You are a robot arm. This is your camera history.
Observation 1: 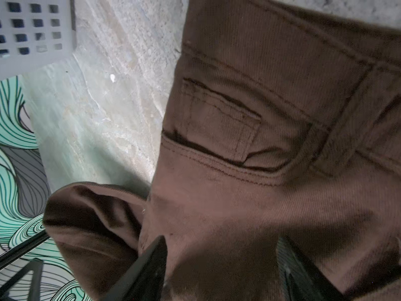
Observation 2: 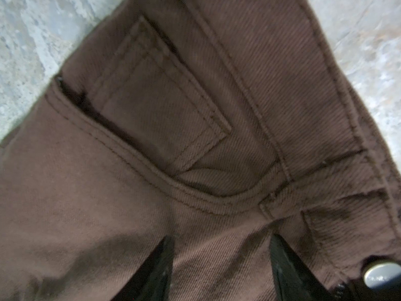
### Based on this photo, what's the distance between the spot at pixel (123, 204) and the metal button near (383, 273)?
around 14.3 centimeters

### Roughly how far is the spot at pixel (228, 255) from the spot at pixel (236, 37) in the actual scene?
around 10.8 centimeters

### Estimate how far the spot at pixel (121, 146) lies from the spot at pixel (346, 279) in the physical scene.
around 13.6 centimeters

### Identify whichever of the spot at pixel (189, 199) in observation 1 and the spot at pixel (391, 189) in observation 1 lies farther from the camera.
the spot at pixel (189, 199) in observation 1

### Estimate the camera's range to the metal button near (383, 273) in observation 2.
around 7.4 centimeters

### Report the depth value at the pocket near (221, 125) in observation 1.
around 11.5 centimeters

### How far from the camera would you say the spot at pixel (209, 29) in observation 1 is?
around 9.2 centimeters

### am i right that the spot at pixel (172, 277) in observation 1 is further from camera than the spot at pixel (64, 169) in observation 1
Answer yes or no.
no

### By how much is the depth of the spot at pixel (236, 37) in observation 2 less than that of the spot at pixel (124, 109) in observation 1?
12.6 centimeters

